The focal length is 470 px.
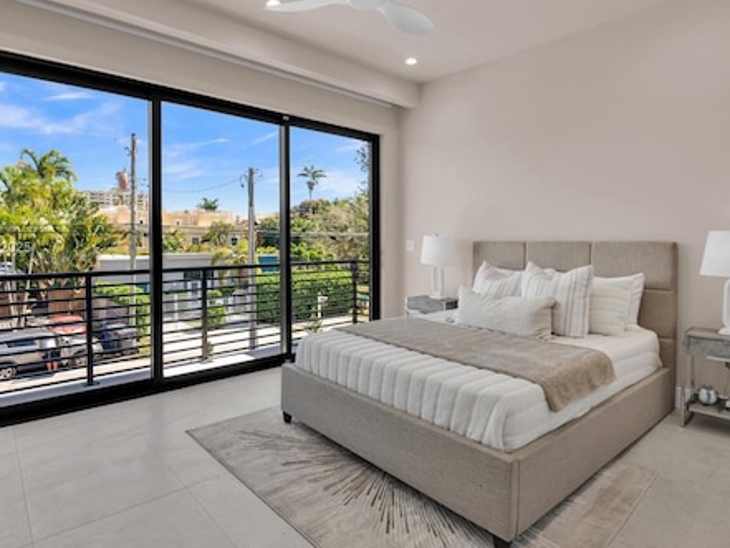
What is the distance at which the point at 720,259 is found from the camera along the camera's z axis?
290 centimetres

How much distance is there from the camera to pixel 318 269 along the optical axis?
5.00 metres

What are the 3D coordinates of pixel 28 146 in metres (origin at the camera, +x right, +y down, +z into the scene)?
(-2.34, -0.89, 3.17)

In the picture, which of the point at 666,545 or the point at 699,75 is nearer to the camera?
the point at 666,545

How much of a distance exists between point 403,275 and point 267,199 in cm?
188

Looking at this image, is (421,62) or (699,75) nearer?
(699,75)

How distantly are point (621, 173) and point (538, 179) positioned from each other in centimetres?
67

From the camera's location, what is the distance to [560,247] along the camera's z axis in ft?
13.1

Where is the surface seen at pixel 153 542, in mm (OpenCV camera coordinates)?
(-883, 1109, 2004)

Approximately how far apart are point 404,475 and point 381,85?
3.76m

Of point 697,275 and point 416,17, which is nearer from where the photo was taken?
point 416,17

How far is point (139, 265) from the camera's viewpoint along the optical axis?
3.75 metres

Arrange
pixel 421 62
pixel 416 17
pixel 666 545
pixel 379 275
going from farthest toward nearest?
pixel 379 275 > pixel 421 62 > pixel 416 17 > pixel 666 545

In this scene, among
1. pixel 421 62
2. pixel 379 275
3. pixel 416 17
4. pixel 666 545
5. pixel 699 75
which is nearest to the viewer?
pixel 666 545

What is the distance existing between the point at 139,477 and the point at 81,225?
6.53 feet

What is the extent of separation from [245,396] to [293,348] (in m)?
1.04

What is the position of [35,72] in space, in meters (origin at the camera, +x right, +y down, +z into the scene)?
(-2.25, -1.38, 3.09)

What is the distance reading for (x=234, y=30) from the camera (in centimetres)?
354

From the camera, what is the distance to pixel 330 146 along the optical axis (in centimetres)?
500

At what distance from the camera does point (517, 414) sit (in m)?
2.06

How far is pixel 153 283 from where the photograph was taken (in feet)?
12.3

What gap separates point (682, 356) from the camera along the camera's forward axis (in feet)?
11.6

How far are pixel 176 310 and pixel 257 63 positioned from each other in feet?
7.32
